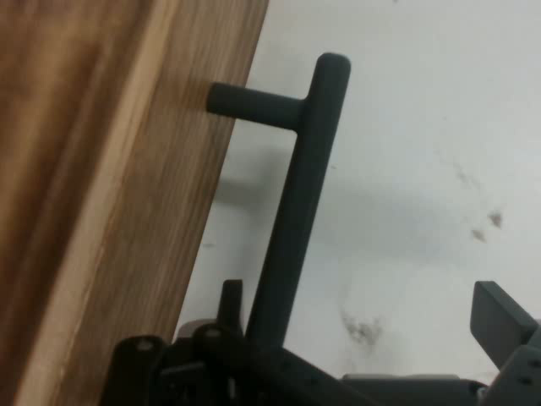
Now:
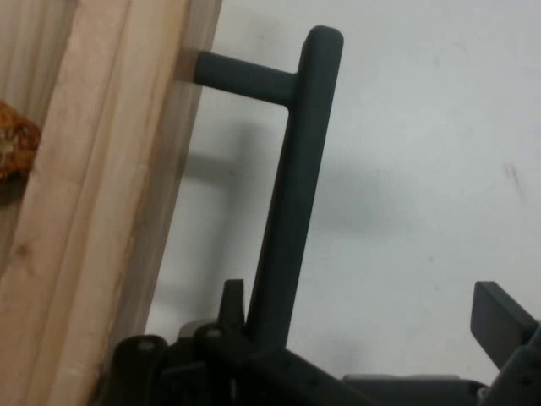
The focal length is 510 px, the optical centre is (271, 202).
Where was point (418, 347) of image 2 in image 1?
out of view
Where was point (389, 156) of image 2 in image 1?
out of view
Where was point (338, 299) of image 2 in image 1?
out of view
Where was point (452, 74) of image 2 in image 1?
out of view
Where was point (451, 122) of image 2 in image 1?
out of view
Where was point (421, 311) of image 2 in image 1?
out of view
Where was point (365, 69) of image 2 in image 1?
out of view
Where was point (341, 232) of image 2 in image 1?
out of view
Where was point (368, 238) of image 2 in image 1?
out of view
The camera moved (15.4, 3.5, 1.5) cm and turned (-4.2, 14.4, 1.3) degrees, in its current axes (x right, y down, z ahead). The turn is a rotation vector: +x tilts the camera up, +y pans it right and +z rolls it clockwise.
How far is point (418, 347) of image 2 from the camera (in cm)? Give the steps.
In image 1: out of view, so can't triangulate
Depth ~ 26.8 cm
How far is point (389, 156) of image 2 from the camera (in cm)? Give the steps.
In image 1: out of view, so can't triangulate
Depth ~ 27.9 cm
